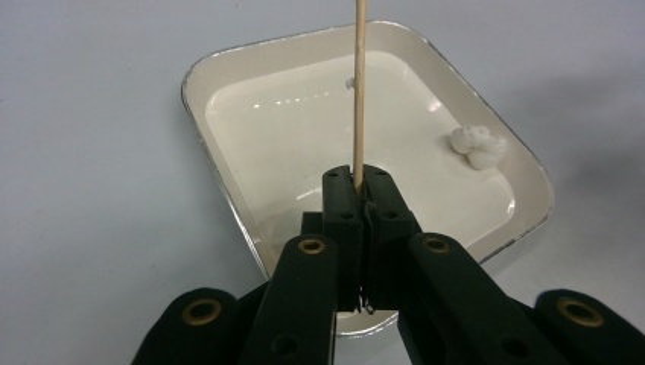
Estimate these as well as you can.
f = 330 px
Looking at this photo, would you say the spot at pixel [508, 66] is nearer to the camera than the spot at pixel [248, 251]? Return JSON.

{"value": false}

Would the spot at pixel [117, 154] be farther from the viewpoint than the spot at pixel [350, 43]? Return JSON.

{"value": false}

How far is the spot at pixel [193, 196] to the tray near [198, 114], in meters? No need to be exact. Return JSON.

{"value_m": 0.04}

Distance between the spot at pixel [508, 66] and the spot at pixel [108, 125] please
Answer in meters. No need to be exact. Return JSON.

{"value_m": 0.26}

